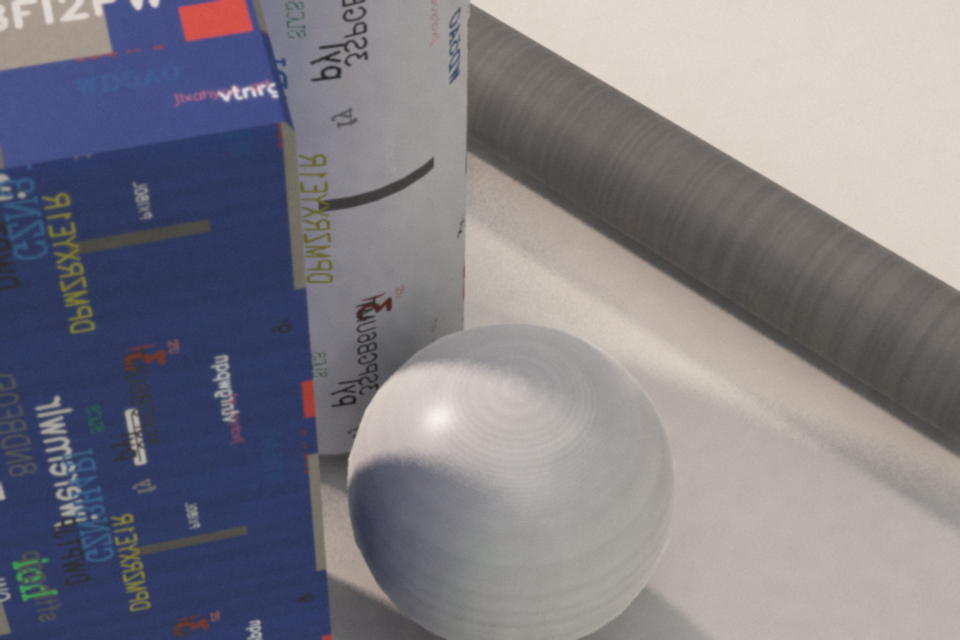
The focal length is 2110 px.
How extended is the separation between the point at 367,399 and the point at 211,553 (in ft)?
0.431

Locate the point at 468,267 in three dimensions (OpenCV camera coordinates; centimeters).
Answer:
(-0.2, -1.1, 43.1)

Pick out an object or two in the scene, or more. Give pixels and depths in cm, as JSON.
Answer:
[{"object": "ball", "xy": [511, 485], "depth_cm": 33.5}]

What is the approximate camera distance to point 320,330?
366 mm

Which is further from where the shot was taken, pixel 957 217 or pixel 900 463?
pixel 957 217

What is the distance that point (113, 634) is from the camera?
263 millimetres

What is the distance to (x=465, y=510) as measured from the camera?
1.102 feet

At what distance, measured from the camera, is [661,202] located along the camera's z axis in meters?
0.415

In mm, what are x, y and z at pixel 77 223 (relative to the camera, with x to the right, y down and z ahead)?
(-39, -9, 205)

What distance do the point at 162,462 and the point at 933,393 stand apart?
195mm

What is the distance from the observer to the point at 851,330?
0.398 m

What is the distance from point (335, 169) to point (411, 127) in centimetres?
1.4

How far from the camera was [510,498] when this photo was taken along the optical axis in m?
0.335

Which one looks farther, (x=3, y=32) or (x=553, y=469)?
(x=553, y=469)

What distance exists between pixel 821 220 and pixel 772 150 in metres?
0.049

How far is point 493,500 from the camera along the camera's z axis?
335mm

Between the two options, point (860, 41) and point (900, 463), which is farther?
point (860, 41)

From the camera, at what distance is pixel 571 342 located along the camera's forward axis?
35.4 centimetres
